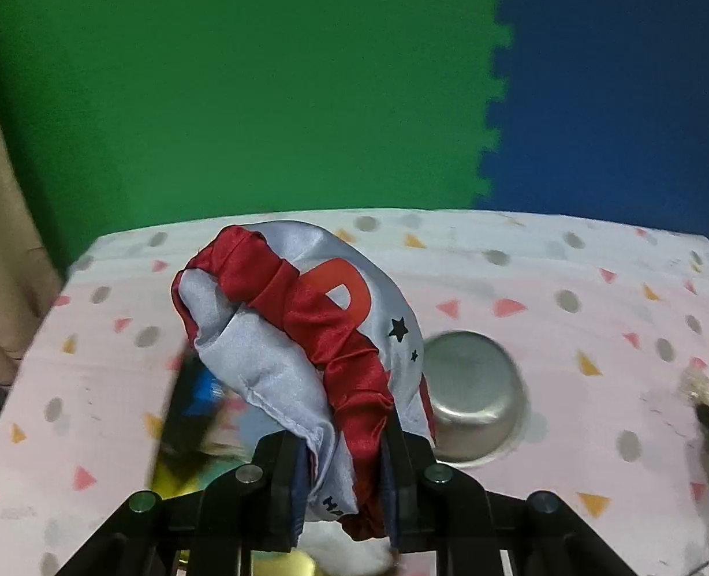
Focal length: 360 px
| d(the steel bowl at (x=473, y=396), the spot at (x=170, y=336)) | 306 mm |
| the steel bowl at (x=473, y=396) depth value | 246 mm |
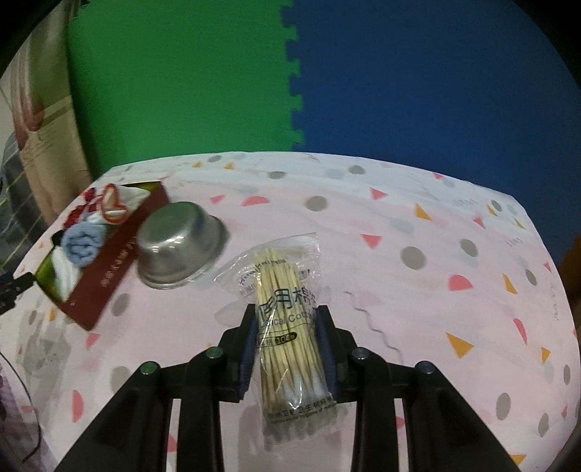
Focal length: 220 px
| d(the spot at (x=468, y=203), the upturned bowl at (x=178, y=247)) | 452 mm |
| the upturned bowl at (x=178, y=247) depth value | 213 mm |
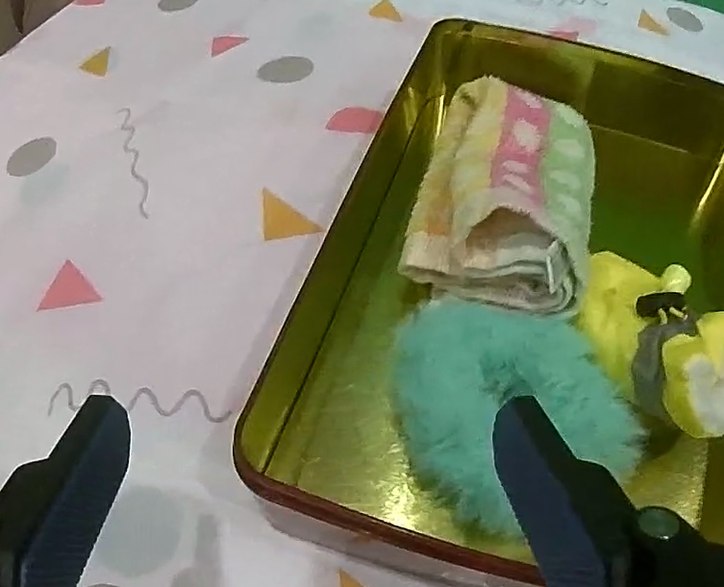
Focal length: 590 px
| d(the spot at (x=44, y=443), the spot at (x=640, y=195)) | 279 mm |
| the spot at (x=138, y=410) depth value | 200 mm |
